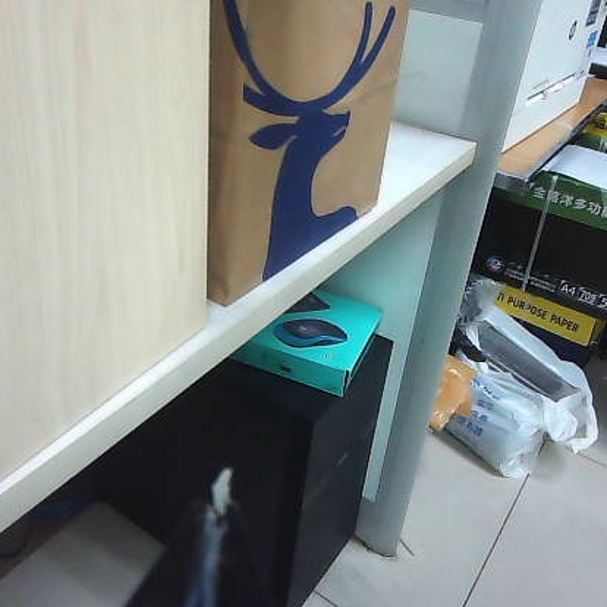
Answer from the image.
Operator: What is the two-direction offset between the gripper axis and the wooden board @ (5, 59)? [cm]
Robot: It's 9.0 cm left and 2.7 cm up in the gripper's frame.
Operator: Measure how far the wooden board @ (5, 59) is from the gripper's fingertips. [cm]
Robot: My estimate: 19.7 cm.
